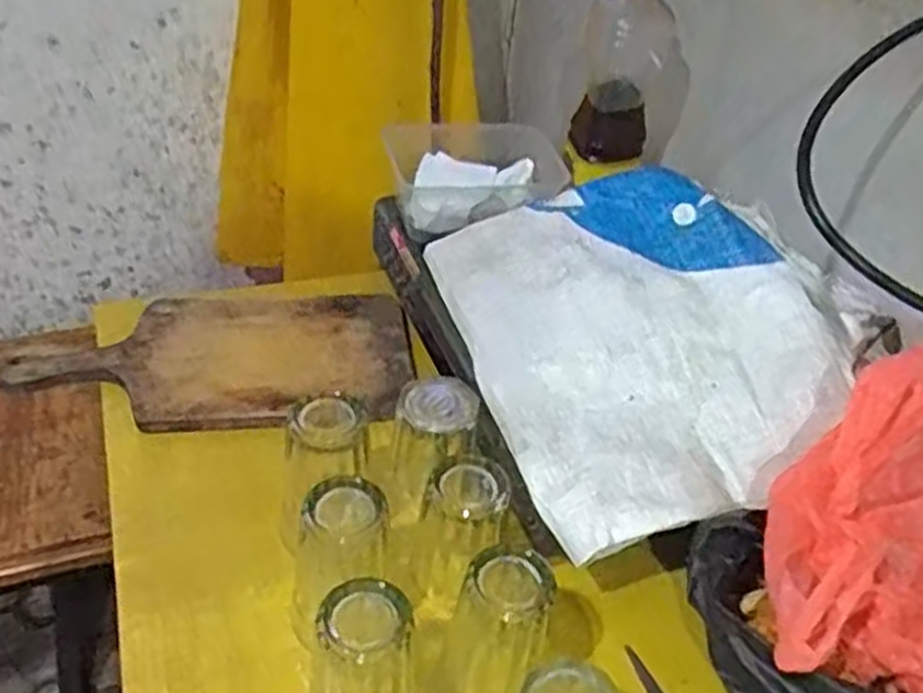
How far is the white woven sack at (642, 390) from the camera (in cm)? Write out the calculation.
Edges: (514, 462), (862, 317)
Real size ≈ 31.2 cm
Size in pixels = √((862 − 514)² + (462 − 317)²) = 377 px
Focal length ≈ 850 px
Depth = focal length × real size / size in pixels = 850 × 31.2 / 377 = 70.3 cm
